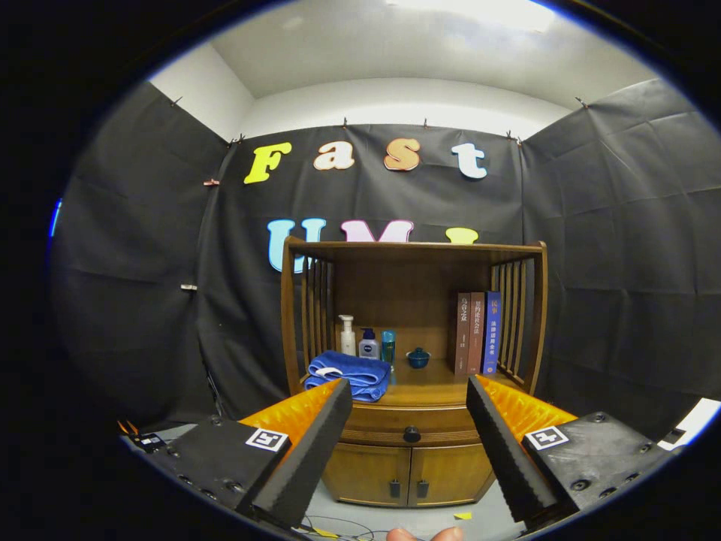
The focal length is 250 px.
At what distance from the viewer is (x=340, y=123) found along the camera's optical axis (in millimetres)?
1381

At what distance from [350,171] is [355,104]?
76.3 centimetres

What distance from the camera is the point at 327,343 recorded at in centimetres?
74.4

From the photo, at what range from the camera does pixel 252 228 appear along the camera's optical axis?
1240 millimetres

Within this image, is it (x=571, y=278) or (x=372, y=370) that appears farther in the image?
(x=571, y=278)

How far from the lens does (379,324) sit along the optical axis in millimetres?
800

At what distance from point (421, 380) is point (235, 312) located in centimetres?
104.7

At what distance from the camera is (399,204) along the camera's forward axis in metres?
1.199

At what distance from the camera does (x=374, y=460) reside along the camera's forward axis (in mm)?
419

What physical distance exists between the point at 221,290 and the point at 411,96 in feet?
6.395

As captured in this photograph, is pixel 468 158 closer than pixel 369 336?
No

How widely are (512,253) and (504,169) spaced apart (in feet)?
3.602

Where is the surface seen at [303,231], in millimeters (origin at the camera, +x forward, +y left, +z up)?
(1215, 297, 227)

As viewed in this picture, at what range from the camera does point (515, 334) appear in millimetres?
532

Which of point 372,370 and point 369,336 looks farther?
point 369,336

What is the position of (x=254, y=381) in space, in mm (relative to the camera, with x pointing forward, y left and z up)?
(1166, 632, -688)

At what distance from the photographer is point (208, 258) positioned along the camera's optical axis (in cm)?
122.7

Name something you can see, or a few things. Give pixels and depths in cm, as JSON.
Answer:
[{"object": "small wooden cabinet", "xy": [412, 451], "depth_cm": 40.4}, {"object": "small round blue lidded pot", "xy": [417, 358], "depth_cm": 66.0}, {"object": "small dark-capped bottle", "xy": [369, 344], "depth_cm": 69.6}, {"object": "worktop", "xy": [429, 391], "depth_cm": 50.4}]
